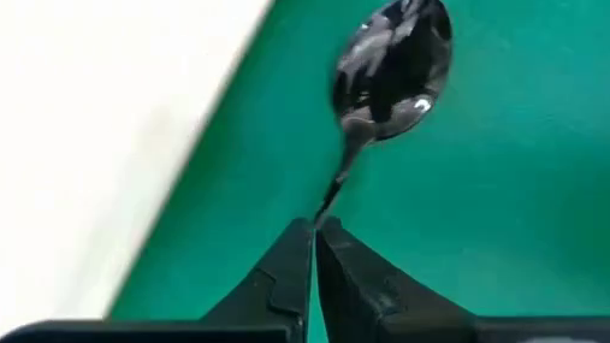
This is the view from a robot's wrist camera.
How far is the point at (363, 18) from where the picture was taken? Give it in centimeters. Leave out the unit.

15.6

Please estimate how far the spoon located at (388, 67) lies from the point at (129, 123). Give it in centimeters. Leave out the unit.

11.0

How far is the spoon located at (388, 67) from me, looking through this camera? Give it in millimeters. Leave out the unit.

157

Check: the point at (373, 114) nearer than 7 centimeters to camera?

No

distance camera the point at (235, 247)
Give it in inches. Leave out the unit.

6.8

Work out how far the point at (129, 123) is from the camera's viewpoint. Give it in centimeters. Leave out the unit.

16.4

